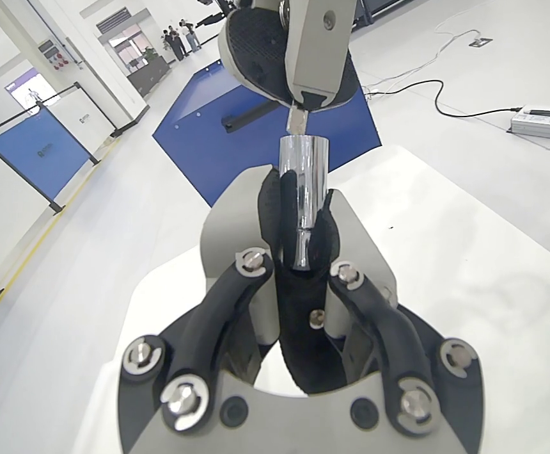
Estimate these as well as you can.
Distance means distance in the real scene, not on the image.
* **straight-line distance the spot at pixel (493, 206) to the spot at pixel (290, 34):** 1261 millimetres.
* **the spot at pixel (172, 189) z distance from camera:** 2662 millimetres.
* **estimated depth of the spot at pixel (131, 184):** 3343 millimetres.
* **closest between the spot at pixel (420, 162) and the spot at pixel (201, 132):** The spot at pixel (420, 162).
